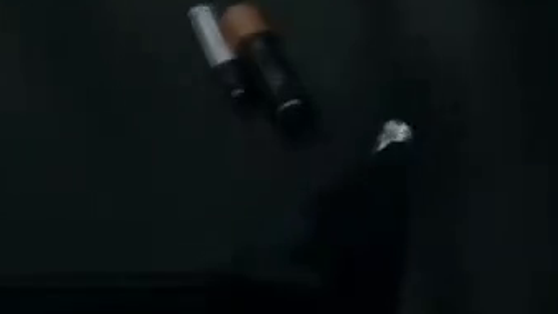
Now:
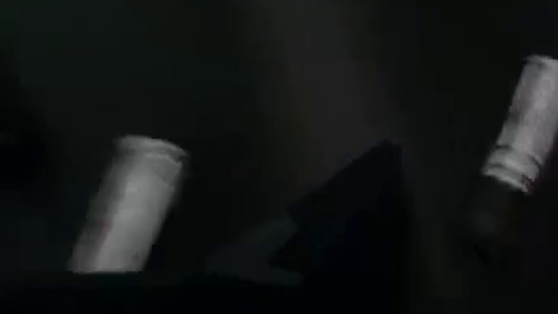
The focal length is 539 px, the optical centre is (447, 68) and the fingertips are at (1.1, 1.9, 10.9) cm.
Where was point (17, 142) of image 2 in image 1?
[306, 105]
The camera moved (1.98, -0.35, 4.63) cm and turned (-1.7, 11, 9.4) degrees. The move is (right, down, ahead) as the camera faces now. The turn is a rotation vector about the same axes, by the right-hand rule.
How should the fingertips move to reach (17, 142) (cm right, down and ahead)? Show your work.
Match in image 1: (306, 105)
Lens distortion: small
Corrected for the turn = (306, 105) rotated by (1.7, -11, -9.4) degrees = (196, 124)
Disparity in x = 196 - 17 = 179 px
Pixels from centre = 196 - 447 = -251 px
Depth = (focal length * move right - pixels from centre * move ahead) / disparity = (539 * 1.98 - (-251) * 4.63) / 179 = (1067.22 - (-1162.13)) / 179 = 2229.35 / 179 = 12.5 cm
Right of the camera = (x - centre x) * depth / focal length = (17 - 447) * 12.5 / 539 = -10.0 cm
Down from the camera = (y - centre y) * depth / focal length = (142 - 68) * 12.5 / 539 = 1.7 cm
Offset = (right, down, depth) - fingertips = (-10.0, 1.7, 12.5) - (1.1, 1.9, 10.9) = (-11.1, -0.2, 1.6) cm
Between the fingers? no
